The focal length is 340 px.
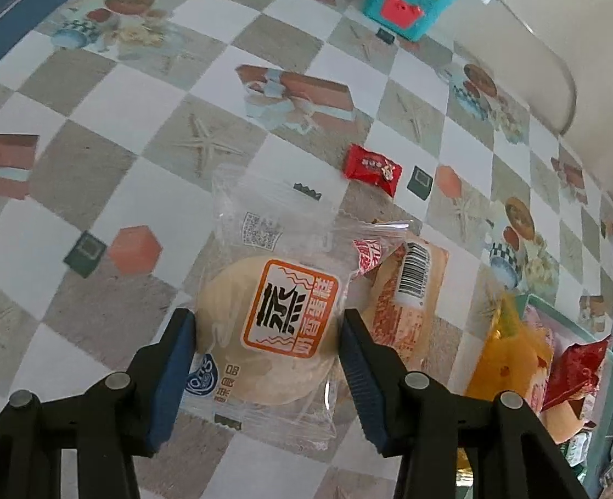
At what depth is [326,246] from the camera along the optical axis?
114 mm

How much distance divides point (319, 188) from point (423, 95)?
16.0cm

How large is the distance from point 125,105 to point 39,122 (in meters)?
0.068

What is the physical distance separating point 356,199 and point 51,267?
0.203 metres

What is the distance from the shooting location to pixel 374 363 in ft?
0.293

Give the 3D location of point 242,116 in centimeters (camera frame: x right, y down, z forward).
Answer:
(-4.3, -9.2, 21.8)

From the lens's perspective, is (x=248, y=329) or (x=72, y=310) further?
(x=72, y=310)

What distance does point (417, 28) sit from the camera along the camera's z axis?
28.6 cm

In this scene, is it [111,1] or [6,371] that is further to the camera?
[111,1]

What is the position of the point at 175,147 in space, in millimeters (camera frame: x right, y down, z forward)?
(-83, -66, 198)

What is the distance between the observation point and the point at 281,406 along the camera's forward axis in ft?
0.369

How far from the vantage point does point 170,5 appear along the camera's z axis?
0.735 ft

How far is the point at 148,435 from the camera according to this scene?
60 mm

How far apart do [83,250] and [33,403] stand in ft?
0.435

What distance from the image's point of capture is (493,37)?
30.7 cm

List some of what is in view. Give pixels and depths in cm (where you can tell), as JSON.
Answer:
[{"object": "checkered starfish-print tablecloth", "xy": [44, 204], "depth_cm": 16.2}, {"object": "clear-wrapped round pale cake", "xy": [273, 337]}]

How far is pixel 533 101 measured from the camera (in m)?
0.355

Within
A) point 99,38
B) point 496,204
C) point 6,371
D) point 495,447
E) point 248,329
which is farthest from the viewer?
point 496,204
